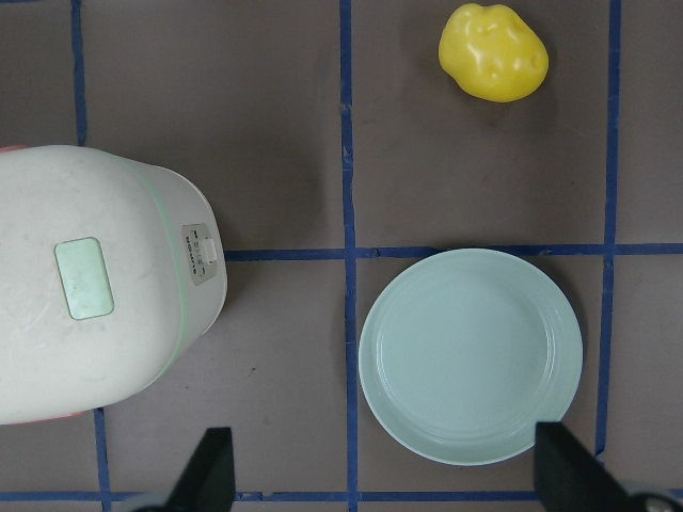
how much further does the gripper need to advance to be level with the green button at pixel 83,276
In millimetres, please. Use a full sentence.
Along the gripper's pointing direction, the green button at pixel 83,276 lies ahead of the fingertips by 126 millimetres.

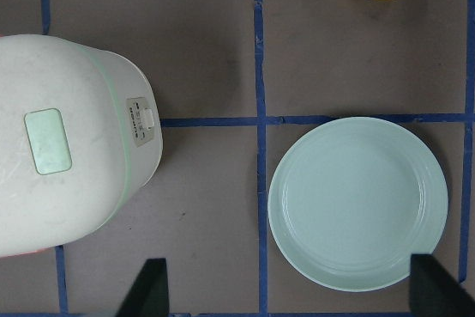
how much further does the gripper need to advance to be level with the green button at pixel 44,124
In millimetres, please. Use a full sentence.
Along the gripper's pointing direction, the green button at pixel 44,124 lies ahead of the fingertips by 126 millimetres.

